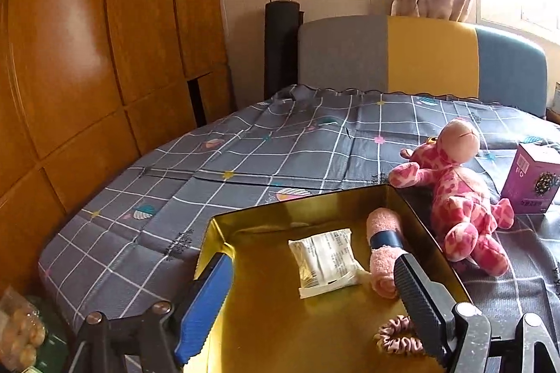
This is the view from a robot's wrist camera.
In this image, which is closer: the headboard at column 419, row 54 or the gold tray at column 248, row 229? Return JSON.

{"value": "gold tray"}

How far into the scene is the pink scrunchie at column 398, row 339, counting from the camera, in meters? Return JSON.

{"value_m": 0.210}

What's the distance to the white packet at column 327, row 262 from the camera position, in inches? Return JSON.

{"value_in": 11.3}

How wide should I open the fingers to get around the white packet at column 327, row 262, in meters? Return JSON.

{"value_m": 0.069}

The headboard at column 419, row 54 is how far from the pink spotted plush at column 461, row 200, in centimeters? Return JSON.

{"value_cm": 80.4}

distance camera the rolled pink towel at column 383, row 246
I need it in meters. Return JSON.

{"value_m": 0.288}

